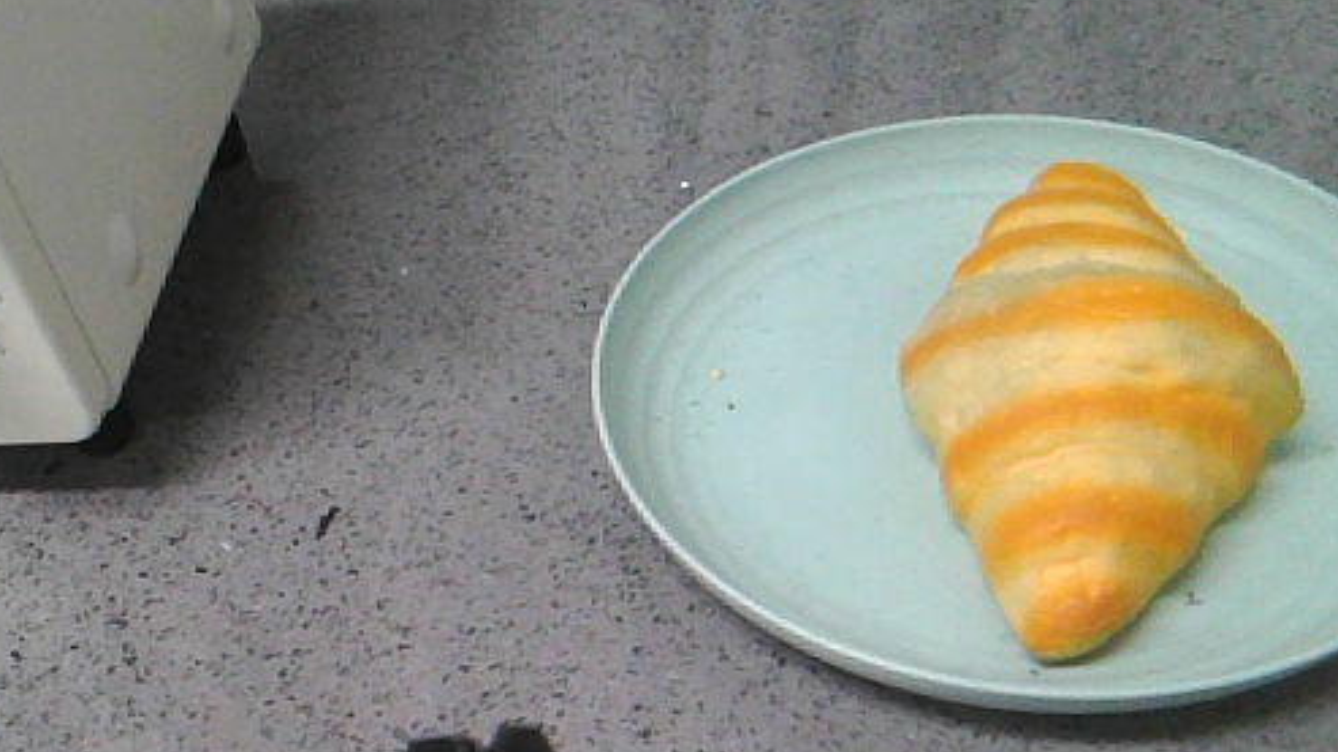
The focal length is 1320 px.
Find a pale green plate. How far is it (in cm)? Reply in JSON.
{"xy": [763, 446], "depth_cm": 34.3}
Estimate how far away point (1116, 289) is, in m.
0.292
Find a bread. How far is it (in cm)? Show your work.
Position in the image: (1100, 397)
Edges: (953, 276), (1199, 544)
Size in pixels = √((1199 - 953)² + (544 - 276)²) = 364 px
Actual size ≈ 8.5 cm
Distance = focal length × actual size / size in pixels = 1320 × 8.5 / 364 = 30.8 cm
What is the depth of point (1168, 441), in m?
0.279
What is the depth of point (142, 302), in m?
0.371
